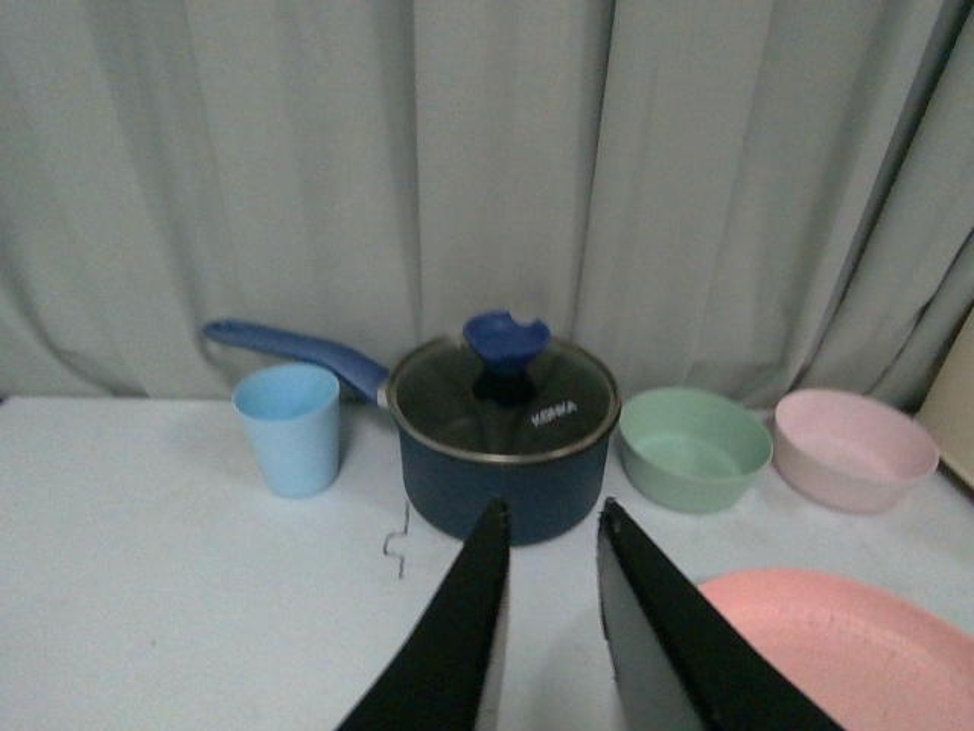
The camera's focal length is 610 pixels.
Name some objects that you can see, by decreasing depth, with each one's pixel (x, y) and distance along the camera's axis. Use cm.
- pink bowl: [848, 451], 52.7 cm
- green bowl: [687, 450], 52.5 cm
- blue cup: [289, 413], 47.6 cm
- gray curtain: [751, 201], 45.1 cm
- pink plate: [871, 658], 35.1 cm

